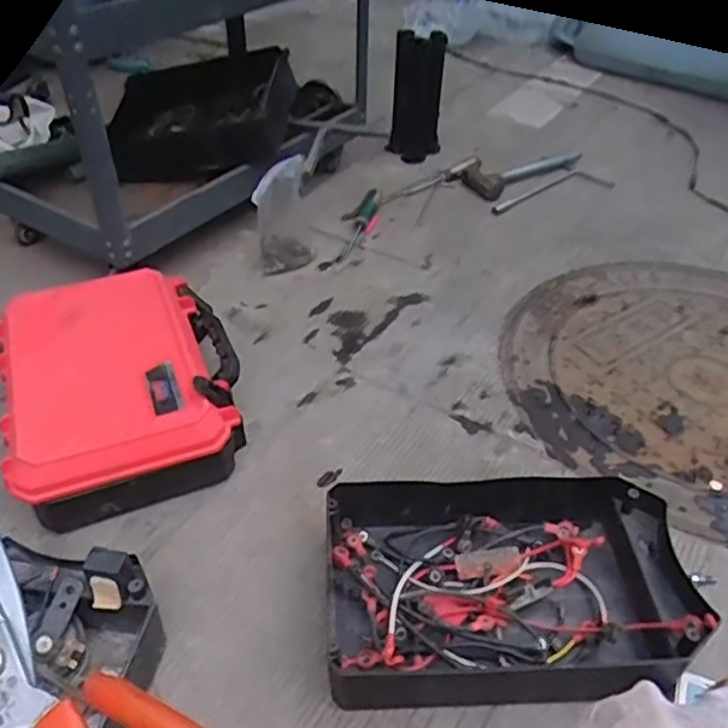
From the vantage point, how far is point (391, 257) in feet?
4.191

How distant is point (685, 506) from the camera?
2.850 feet

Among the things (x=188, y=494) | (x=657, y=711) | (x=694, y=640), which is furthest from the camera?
(x=188, y=494)

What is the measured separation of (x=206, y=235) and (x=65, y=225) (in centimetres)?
27.4

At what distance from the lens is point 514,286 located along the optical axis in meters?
1.225

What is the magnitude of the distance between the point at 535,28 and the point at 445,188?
100.0 centimetres

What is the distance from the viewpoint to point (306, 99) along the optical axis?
1.533 m

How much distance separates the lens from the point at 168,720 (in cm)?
20.1

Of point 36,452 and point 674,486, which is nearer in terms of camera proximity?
point 36,452

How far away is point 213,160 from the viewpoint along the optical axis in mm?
1301

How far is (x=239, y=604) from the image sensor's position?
29.36 inches

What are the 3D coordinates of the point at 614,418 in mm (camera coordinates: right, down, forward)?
(351, 77, 993)

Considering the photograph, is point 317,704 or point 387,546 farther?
point 387,546

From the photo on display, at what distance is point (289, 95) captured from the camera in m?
1.309

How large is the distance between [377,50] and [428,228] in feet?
2.621

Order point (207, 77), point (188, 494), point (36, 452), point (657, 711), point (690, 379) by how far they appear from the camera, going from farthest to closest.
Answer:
point (207, 77) > point (690, 379) > point (188, 494) > point (36, 452) > point (657, 711)

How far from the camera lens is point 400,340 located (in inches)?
43.16

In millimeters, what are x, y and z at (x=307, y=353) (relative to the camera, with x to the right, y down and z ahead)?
(-85, -16, 1073)

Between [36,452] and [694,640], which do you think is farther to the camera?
[36,452]

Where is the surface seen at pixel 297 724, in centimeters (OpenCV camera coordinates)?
(-6.1, 33.1, 64.9)

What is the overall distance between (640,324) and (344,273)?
0.510 metres

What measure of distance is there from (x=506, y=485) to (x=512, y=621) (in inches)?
5.84

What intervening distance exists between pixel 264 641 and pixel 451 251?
78.2 centimetres
